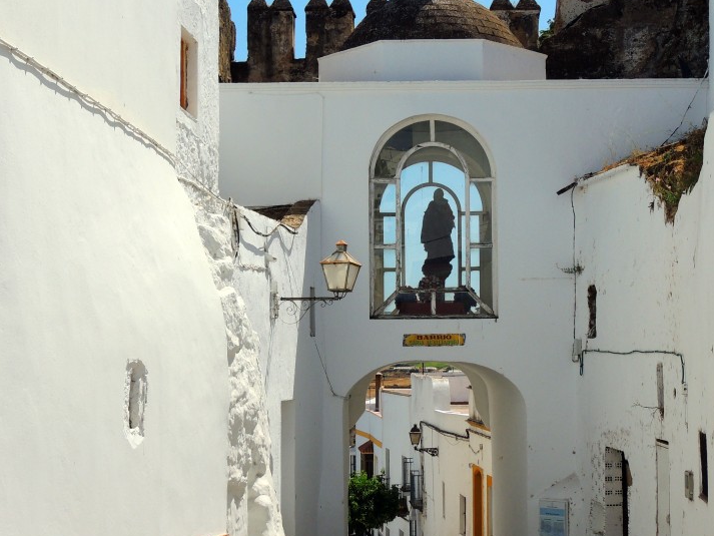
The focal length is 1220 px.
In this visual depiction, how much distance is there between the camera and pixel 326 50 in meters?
21.3

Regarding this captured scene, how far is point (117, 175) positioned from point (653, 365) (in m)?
6.36

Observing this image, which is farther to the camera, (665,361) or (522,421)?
(522,421)

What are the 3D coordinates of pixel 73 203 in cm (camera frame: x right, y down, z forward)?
(-143, -32, 618)

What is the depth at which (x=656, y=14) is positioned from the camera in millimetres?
18036

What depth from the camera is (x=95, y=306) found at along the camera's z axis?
20.7 feet

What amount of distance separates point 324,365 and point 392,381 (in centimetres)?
2312

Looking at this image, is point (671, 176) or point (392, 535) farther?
point (392, 535)

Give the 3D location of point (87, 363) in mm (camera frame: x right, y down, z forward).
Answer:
(-1365, 482, 6206)

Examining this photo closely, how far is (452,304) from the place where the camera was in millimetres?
15337

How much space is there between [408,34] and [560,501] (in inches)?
254

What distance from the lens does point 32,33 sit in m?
6.04

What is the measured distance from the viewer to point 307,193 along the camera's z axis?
15.3m

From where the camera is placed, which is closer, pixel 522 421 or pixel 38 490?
pixel 38 490

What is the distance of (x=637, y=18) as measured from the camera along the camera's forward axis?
59.5 feet

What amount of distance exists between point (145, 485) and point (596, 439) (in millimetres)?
8178

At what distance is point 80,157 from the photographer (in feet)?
20.9

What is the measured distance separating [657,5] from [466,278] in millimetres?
5744

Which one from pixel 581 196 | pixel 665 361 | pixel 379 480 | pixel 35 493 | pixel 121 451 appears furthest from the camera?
pixel 379 480

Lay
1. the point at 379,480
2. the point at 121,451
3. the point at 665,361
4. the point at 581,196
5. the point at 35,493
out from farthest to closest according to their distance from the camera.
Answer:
the point at 379,480 > the point at 581,196 > the point at 665,361 > the point at 121,451 > the point at 35,493

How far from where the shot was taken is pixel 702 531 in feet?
31.2

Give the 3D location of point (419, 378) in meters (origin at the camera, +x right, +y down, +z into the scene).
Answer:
(1.43, 2.53, 28.10)

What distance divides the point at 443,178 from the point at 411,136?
668 mm
